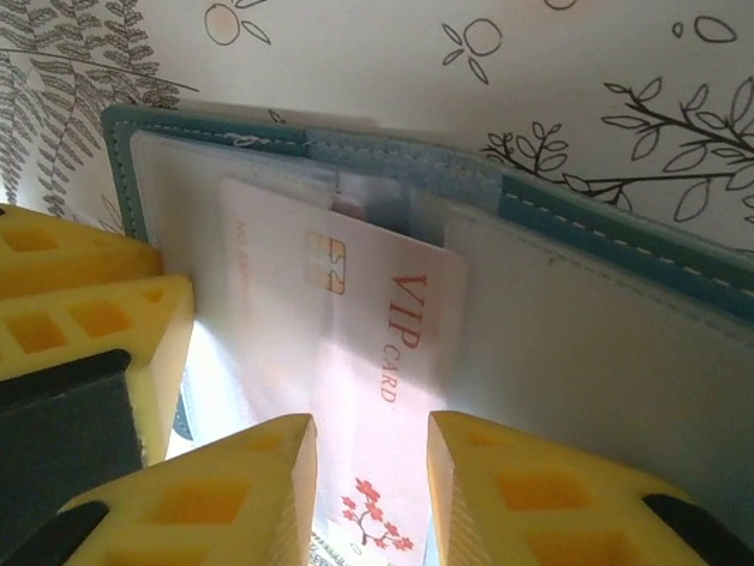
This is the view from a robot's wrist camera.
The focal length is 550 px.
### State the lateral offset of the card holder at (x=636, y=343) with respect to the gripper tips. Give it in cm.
Something like 4.0 centimeters right.

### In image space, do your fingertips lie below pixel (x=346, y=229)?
Yes.

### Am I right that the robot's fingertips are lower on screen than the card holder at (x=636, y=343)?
Yes.

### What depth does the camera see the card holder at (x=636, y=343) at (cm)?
Estimated at 8.4 centimeters.

